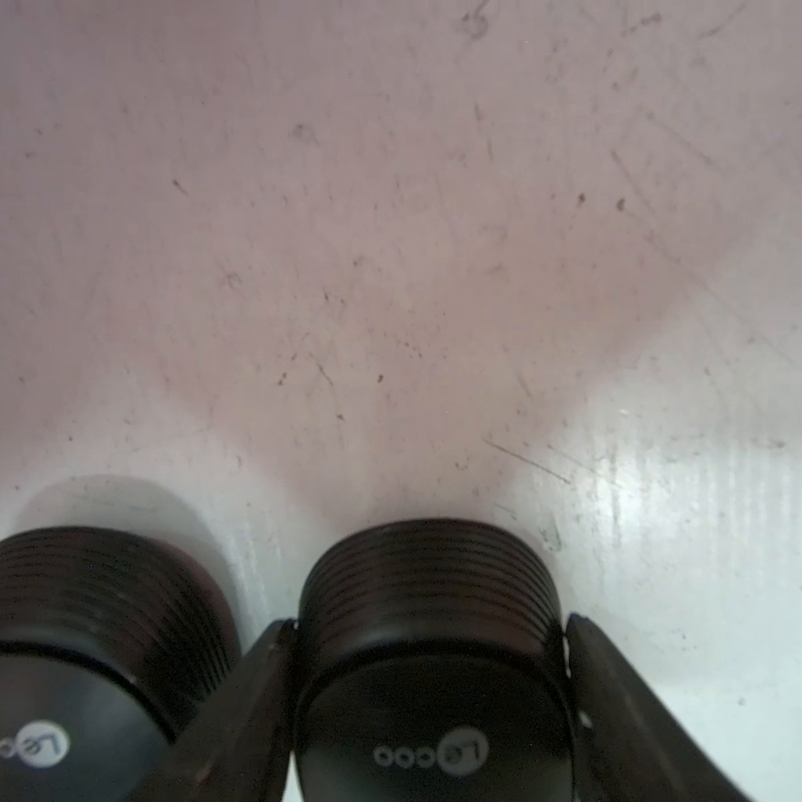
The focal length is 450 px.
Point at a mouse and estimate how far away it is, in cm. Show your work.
Position in the image: (430, 680)
Edge pixels: (297, 660), (564, 660)
Size in pixels = 564 - 297 = 267 px
Real size ≈ 5.0 cm
Distance from the camera = focal length · real size / size in pixels = 450 · 5.0 / 267 = 8.4 cm
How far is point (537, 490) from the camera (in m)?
0.10
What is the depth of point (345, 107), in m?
0.09
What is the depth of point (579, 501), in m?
0.10
